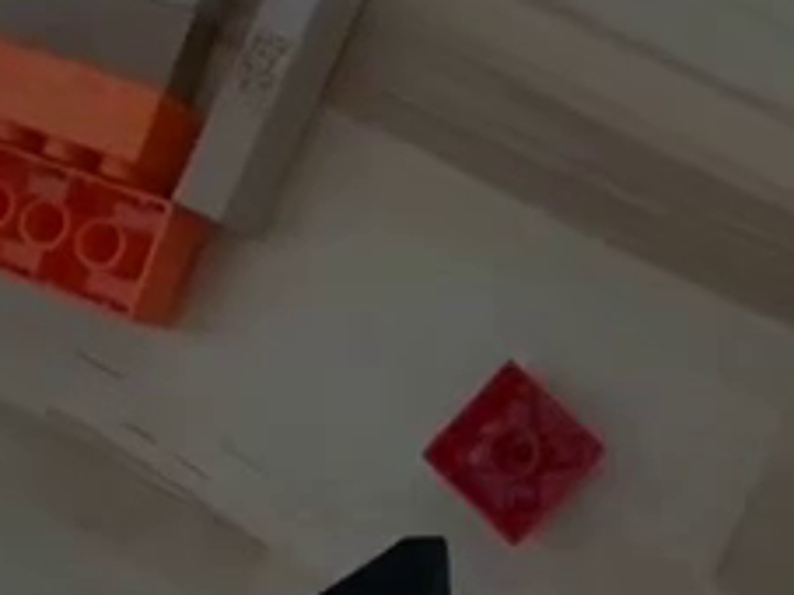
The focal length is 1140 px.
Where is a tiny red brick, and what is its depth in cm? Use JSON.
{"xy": [512, 453], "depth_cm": 27.3}
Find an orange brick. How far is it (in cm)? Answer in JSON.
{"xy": [61, 169], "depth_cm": 28.5}
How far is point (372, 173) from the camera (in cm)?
30.2
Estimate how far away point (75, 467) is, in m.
0.305
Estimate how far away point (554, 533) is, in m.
0.291
